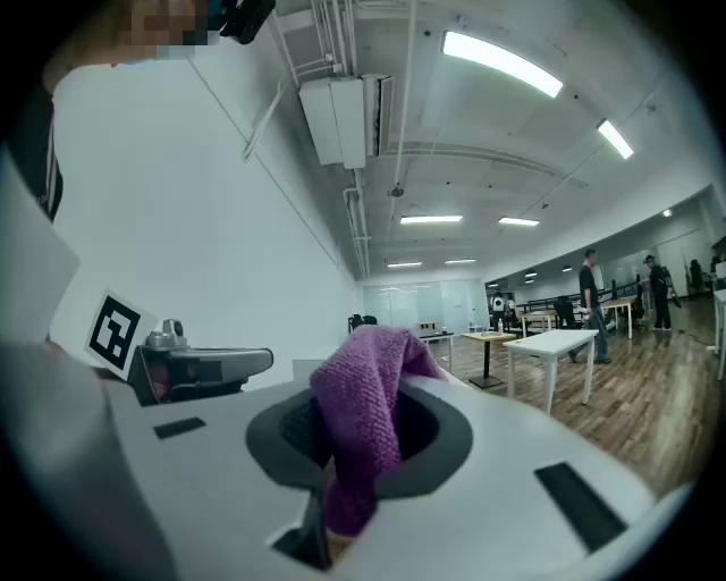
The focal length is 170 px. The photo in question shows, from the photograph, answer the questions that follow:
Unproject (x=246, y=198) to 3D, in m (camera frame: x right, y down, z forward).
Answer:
(-0.641, -0.508, 0.794)

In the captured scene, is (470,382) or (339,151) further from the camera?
(470,382)

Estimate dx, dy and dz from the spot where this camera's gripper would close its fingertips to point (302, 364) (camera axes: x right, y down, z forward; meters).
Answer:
(-0.222, 0.249, 0.514)

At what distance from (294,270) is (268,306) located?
516mm

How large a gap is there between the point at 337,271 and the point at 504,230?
530.5 centimetres

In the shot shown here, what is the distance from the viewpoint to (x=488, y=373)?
6.736ft

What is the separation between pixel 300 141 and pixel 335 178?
3.520 feet

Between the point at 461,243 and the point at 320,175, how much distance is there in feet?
16.841

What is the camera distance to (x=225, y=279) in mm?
656

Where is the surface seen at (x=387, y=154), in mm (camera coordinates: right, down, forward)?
(387, -1922, 2089)

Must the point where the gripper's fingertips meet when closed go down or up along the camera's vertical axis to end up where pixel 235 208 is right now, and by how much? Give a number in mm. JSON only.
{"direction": "up", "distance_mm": 460}

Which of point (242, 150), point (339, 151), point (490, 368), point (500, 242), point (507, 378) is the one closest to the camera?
point (242, 150)

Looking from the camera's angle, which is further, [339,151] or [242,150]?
[339,151]

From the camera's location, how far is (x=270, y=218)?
106.3cm

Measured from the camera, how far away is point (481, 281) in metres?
5.259

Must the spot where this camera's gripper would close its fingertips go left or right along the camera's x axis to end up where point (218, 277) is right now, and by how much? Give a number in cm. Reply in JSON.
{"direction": "left", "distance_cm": 61.0}

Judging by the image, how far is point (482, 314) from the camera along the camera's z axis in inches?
201.70

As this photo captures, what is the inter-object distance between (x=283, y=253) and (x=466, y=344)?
5.484 metres

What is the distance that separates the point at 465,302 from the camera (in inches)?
211.80

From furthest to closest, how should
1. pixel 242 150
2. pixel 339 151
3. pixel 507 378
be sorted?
pixel 507 378, pixel 339 151, pixel 242 150

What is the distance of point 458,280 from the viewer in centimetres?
546.6

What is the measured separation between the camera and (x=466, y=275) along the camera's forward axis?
17.659 ft

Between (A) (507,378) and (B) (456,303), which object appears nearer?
(A) (507,378)

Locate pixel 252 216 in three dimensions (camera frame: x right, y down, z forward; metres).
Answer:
(-0.632, -0.420, 0.860)

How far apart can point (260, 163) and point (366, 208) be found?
128.40 inches

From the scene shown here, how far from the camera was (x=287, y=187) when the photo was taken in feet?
4.274

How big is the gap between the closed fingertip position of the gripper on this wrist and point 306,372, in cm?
60.4
